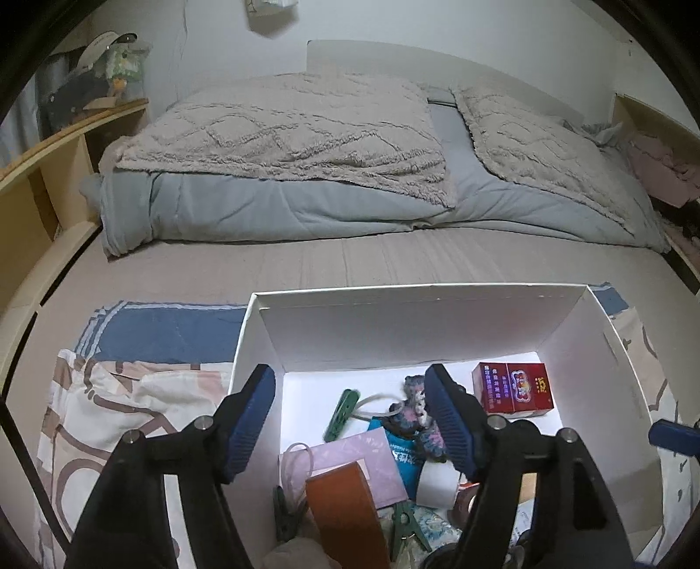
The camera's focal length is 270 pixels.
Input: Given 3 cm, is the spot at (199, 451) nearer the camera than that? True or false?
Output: false
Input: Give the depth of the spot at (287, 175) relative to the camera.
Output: about 43.3 cm
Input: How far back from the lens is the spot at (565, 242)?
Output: about 50.2 cm
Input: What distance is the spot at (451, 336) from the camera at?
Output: about 22.5 cm
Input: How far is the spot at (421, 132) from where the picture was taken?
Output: about 46.0 cm
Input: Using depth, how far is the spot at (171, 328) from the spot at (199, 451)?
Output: about 28.8 cm
